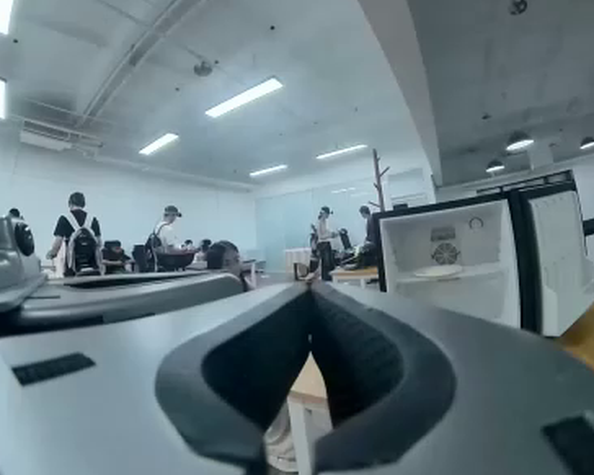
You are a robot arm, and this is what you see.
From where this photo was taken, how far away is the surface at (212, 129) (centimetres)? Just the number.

450.9

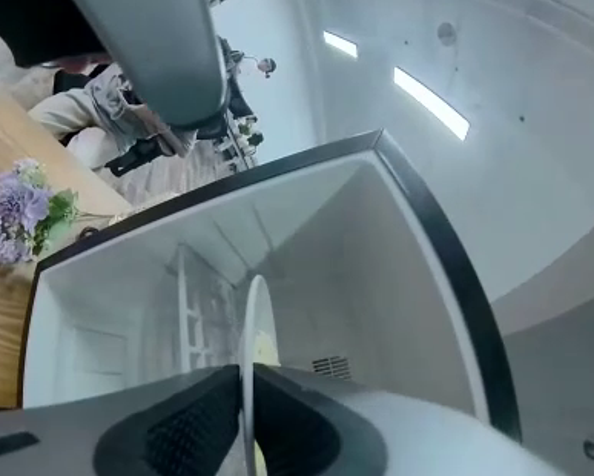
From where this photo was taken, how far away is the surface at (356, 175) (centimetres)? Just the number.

19.6

